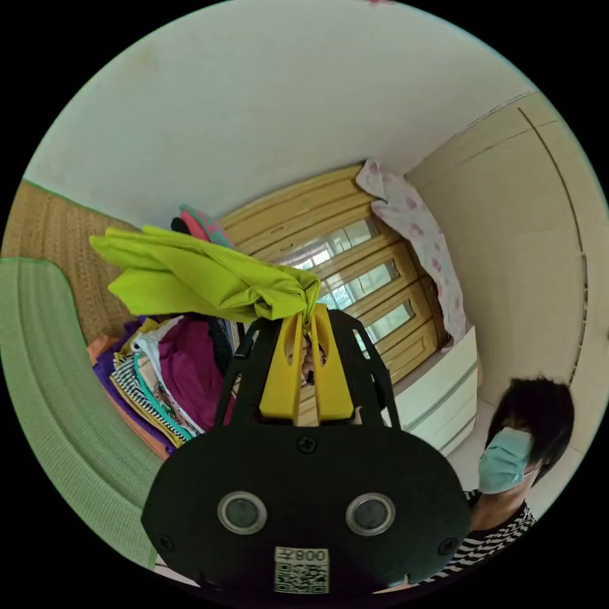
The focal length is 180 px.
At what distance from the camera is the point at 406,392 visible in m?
1.411
